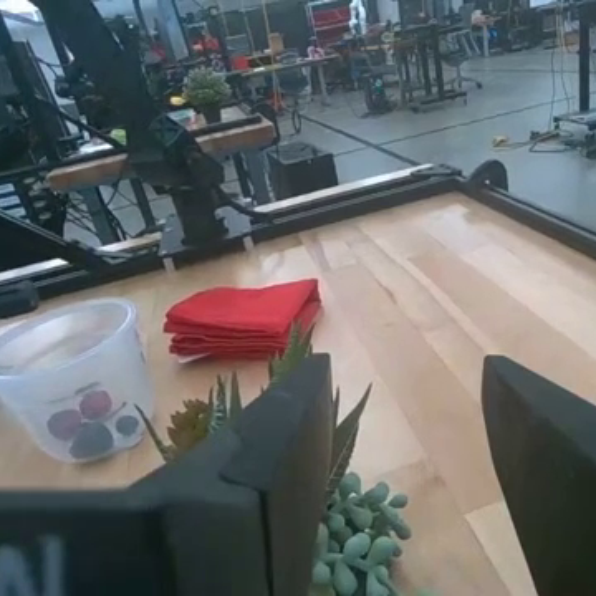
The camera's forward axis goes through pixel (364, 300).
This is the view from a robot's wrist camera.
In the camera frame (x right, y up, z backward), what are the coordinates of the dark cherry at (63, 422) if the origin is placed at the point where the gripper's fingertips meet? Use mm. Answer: (-210, -66, -244)
